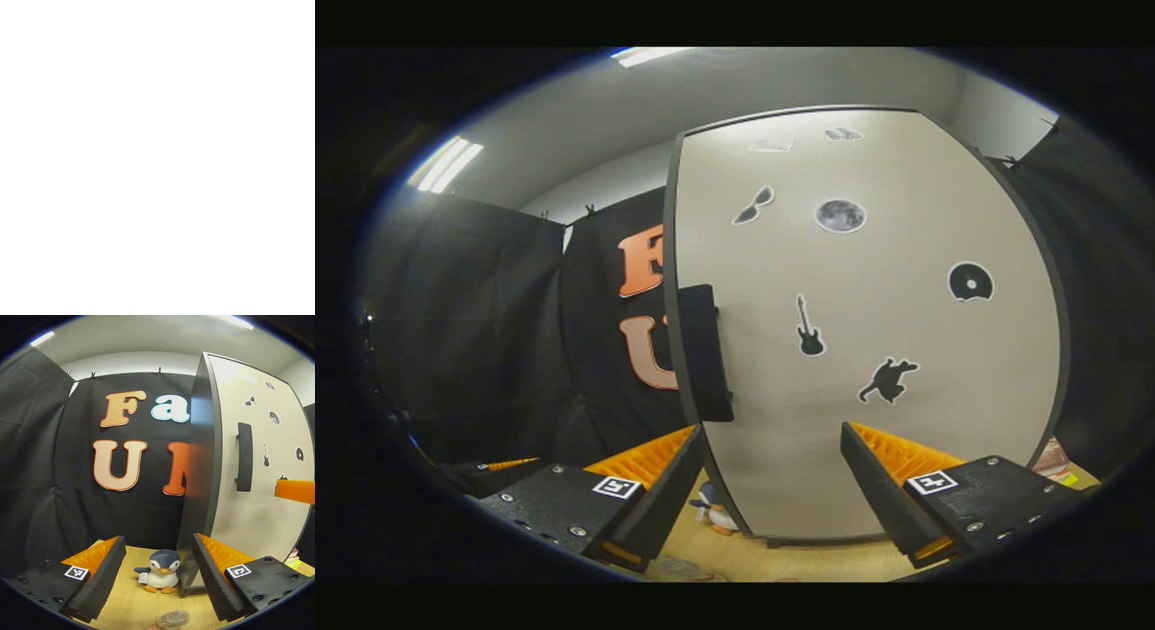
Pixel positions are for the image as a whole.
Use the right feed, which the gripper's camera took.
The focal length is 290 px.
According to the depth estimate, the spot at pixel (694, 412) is 209 millimetres from the camera.
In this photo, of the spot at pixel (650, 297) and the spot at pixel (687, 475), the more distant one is the spot at pixel (650, 297).
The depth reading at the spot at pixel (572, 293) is 792 millimetres.
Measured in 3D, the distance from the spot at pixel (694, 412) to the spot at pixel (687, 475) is 97 millimetres.
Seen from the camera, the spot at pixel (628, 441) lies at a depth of 770 millimetres.
